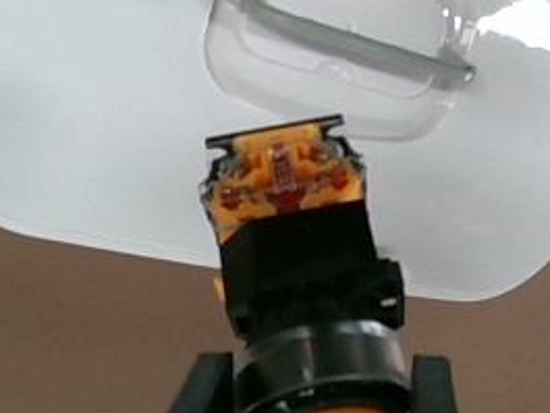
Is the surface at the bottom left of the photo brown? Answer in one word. Yes
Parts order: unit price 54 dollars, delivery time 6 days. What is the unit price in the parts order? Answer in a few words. 54 dollars
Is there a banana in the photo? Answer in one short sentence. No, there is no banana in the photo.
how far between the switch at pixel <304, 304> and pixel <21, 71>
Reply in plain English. Around 0.202 m, point to point.
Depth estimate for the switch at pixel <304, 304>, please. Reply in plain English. That's 0.151 m.
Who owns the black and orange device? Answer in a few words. Can't tell from the photo.
